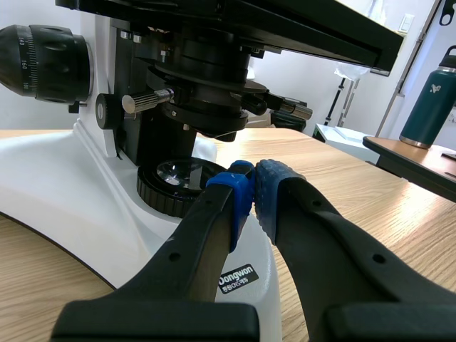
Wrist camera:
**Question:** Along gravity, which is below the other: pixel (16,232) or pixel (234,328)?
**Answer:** Pixel (16,232)

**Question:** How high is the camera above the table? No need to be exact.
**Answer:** 16 cm

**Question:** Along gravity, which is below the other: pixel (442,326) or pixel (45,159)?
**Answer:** Pixel (45,159)

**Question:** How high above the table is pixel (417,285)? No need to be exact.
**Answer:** 13 cm

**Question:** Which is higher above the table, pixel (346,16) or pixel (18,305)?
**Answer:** Pixel (346,16)

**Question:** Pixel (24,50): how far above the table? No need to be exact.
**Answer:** 13 cm

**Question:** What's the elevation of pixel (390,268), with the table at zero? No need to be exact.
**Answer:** 13 cm

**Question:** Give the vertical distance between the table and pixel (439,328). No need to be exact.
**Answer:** 13 cm

